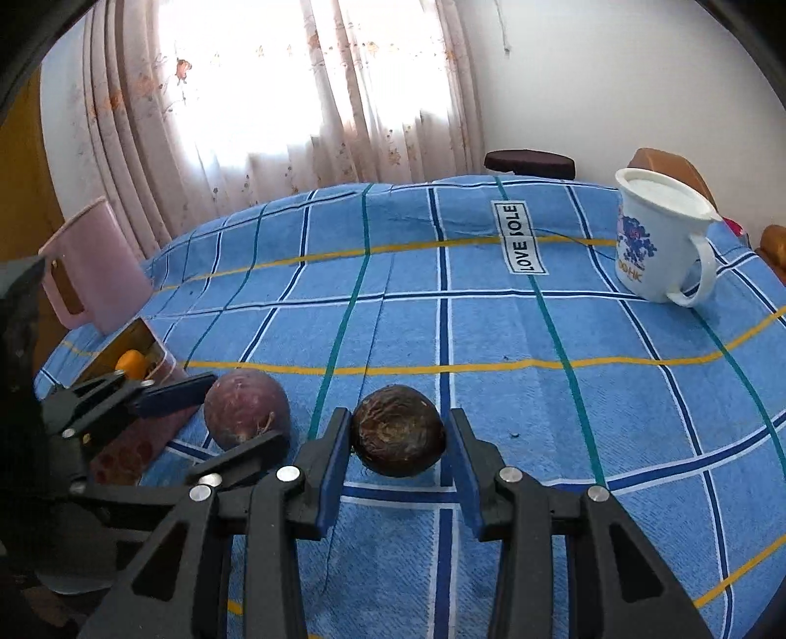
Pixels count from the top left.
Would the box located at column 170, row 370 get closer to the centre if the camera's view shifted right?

No

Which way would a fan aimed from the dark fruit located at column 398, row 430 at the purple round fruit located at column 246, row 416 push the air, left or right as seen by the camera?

Left

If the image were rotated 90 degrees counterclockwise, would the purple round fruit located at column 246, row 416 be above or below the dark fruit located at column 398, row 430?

Below

